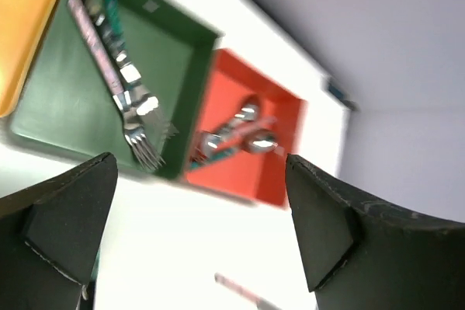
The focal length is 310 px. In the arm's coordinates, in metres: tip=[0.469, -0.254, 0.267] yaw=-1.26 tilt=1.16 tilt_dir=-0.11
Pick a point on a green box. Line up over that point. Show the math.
Green box: pixel (53, 93)
Where the gripper would land: (53, 160)
Offset right in the picture ≈ -0.004 m
Offset up in the picture ≈ 0.074 m
Picture right, in the arm's axes = (cos(yaw), sin(yaw)) = (cos(-1.26), sin(-1.26)) = (0.306, -0.952)
Picture up, in the arm's axes = (-sin(yaw), cos(yaw)) = (0.952, 0.306)
Move = offset right * picture right + offset up * picture up = -0.004 * (0.306, -0.952) + 0.074 * (0.952, 0.306) = (0.069, 0.026) m
Target = tip + move = (0.469, -0.254) + (0.069, 0.026) = (0.538, -0.228) m
Distance to move = sqrt(0.069^2 + 0.026^2) = 0.074 m
Lined up before the move (within 0.02 m)? 0.074 >= 0.02, so no
